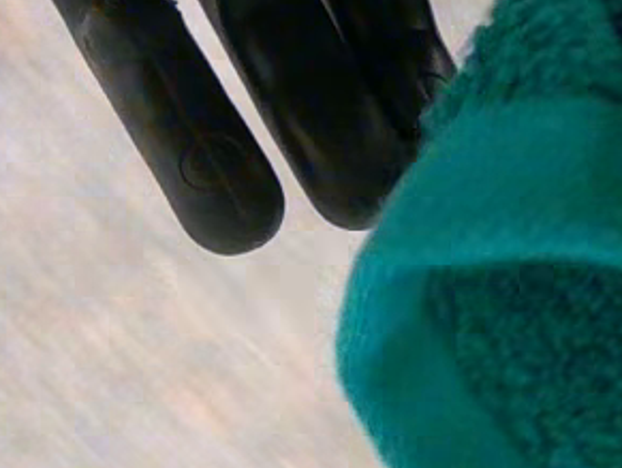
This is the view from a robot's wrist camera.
What's the distance from my viewpoint to point (x=39, y=283)? In centimeters, please. Tell me briefly. Its depth is about 55.5 cm.
Point (x=105, y=154): less than 37 cm from camera? no
How far does point (x=302, y=293) lie from the point of view of this shot? In centimeters, please. Tell me briefly. It's 58.2 cm away.
What depth would a depth sensor at the camera report for point (x=65, y=223)? In centimeters, please. Tell me briefly. Estimated at 55.6 cm.
Please report the distance between the lens and point (x=445, y=7). In centimeters, please. Tell me briefly. Roughly 58.9 cm from the viewpoint.
So how far away from us is point (x=1, y=338) in this picture? In centimeters, please. Tell me briefly. Roughly 55.3 cm from the viewpoint.
distance camera point (x=274, y=360)
In centimeters, please. Tell me briefly. It's 58.1 cm away.
